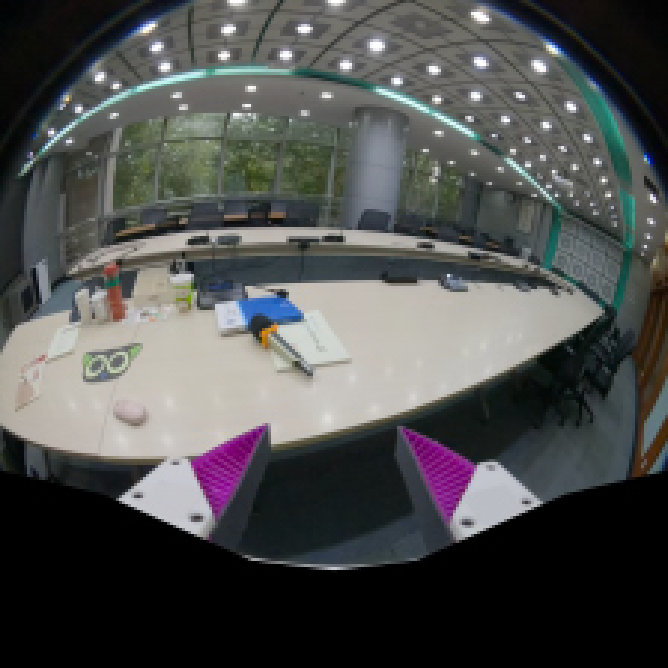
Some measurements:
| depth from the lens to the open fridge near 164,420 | Open fridge not found. |
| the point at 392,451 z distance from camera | 4 feet. |
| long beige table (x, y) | 418,353 |
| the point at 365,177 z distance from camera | 12 feet. |
